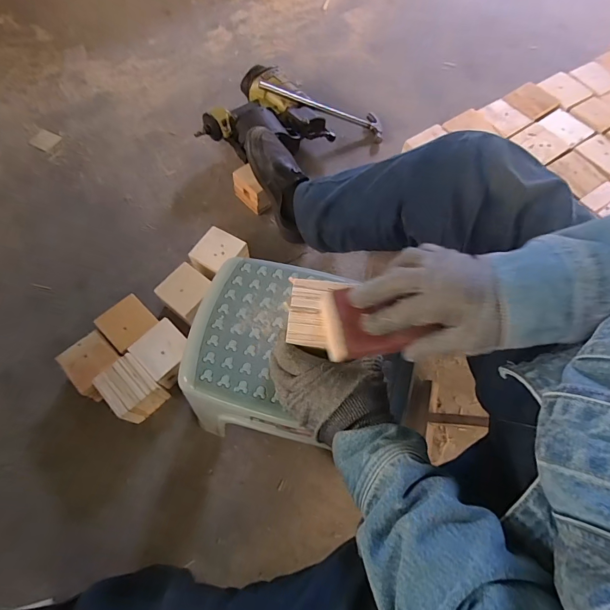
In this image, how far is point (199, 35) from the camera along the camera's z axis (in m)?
1.287

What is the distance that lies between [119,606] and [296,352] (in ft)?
1.280

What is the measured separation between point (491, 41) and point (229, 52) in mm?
935

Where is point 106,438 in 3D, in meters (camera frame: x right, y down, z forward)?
(-0.397, 0.268, 0.739)

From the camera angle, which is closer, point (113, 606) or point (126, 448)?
point (113, 606)

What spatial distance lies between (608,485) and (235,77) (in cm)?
139.3

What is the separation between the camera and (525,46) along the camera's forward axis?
51.93 inches

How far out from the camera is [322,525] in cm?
68.3

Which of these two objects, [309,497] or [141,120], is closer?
[309,497]

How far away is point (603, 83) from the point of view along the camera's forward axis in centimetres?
86.5

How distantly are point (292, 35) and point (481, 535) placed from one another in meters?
1.564

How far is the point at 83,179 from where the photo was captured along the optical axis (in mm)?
1003

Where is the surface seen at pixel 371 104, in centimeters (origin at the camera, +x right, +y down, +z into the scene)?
(20.2, -61.0, 112.3)

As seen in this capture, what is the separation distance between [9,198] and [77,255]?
279 mm

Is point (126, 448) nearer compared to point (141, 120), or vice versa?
point (126, 448)

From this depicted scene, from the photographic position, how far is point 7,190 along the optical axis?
978 millimetres

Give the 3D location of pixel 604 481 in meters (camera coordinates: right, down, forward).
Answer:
(0.154, 0.091, 0.190)

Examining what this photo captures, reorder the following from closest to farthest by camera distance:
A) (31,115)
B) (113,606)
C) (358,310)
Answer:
(358,310) < (113,606) < (31,115)

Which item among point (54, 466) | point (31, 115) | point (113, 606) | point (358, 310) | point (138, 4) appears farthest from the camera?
point (138, 4)

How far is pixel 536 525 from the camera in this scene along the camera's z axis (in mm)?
271

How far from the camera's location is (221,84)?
120.7cm

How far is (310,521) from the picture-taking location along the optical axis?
0.688 meters

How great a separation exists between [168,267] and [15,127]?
0.688m
